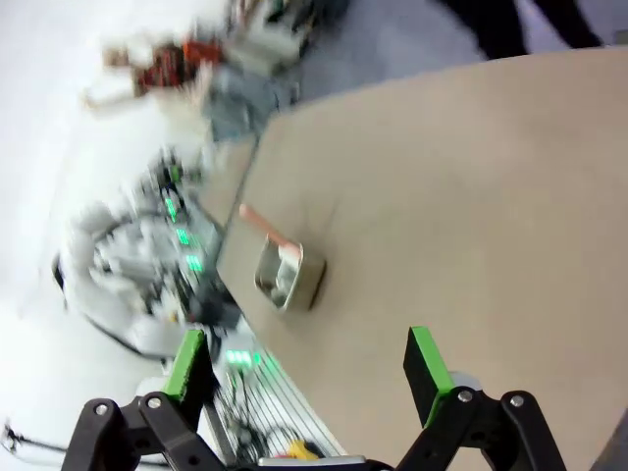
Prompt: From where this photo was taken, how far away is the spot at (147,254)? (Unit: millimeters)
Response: 2011 mm

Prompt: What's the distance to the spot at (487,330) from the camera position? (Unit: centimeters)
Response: 34.0 cm

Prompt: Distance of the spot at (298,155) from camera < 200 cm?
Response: yes

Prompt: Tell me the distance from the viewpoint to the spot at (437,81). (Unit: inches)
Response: 19.9 in

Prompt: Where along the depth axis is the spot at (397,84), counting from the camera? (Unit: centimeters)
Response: 59.9 cm

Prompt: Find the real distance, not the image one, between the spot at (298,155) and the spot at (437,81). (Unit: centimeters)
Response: 44.4 cm

